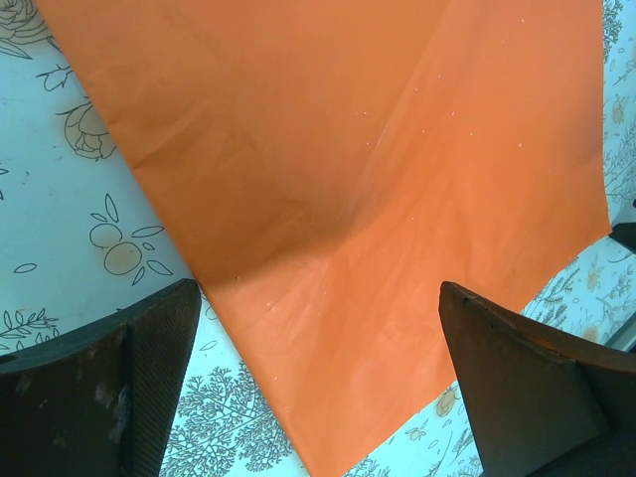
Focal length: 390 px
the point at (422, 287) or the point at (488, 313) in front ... the point at (488, 313)
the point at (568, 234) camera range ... 0.28 m
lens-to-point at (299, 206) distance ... 0.17 m
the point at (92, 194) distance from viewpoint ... 0.13 m
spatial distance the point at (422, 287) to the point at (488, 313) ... 0.11 m
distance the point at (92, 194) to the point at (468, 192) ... 0.18 m
